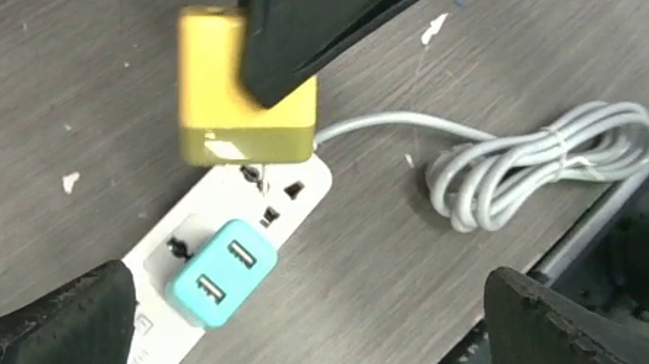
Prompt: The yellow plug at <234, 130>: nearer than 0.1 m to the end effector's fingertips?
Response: Yes

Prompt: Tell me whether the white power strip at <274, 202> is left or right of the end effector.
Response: left

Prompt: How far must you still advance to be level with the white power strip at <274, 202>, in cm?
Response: The white power strip at <274, 202> is 11.5 cm ahead.

